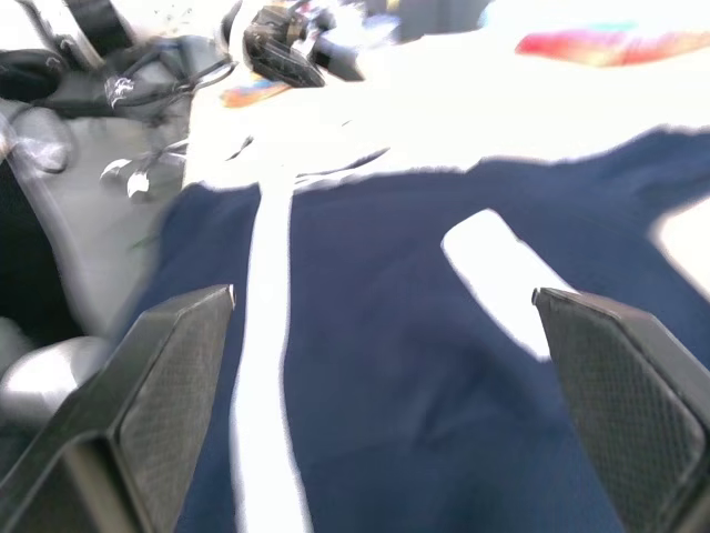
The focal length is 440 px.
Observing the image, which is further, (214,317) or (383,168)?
(383,168)

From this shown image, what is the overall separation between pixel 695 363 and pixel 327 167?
369mm

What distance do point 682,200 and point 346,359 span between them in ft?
0.858

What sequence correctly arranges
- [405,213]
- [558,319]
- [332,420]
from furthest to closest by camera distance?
[405,213], [332,420], [558,319]

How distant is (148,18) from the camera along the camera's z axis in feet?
1.180

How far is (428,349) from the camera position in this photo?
20.4 centimetres

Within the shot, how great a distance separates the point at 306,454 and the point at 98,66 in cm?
36.6

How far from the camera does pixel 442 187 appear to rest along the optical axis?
0.342m

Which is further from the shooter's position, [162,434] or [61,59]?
[61,59]

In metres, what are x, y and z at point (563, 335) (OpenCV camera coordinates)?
(0.044, 0.015, 0.090)

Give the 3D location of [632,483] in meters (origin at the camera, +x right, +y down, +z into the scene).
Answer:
(0.045, 0.034, 0.068)

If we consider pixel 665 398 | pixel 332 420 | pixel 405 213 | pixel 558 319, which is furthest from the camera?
pixel 405 213

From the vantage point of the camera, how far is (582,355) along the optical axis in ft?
0.271

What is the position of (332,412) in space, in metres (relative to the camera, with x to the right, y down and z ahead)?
(-0.007, 0.063, 0.187)

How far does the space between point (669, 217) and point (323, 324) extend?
23.6 cm

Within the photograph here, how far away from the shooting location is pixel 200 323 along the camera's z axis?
8.3 centimetres

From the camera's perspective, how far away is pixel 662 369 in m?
0.063

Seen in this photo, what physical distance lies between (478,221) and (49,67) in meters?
0.339

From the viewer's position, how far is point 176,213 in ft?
1.250

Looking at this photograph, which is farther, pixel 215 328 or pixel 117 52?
pixel 117 52

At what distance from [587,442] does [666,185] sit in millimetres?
311

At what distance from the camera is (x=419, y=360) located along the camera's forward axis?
0.656ft

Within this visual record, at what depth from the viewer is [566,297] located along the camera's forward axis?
0.088 metres
